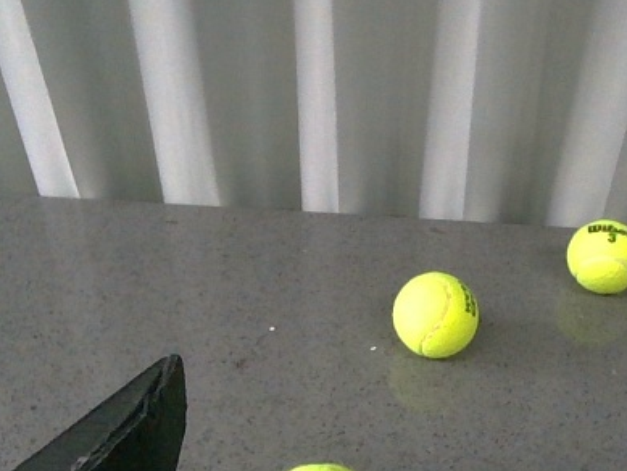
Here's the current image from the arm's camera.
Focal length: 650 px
- Give the depth of point (x=307, y=392) relative to the camera. In cm, please. Return JSON.
- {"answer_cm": 47.5}
- Point (x=415, y=26) is how far from the camera (cm)? Return JSON.
- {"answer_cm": 61.2}
- As seen in the photo, which lies farther from the camera: point (x=141, y=158) or point (x=281, y=470)? Return JSON.
- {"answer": "point (x=141, y=158)"}
- Camera-wise, point (x=103, y=299) or point (x=289, y=383), which is closer? Return JSON.
- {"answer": "point (x=289, y=383)"}
- Guess how far point (x=161, y=344) is from the lens. In cm, please. Return JSON.
- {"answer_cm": 52.6}
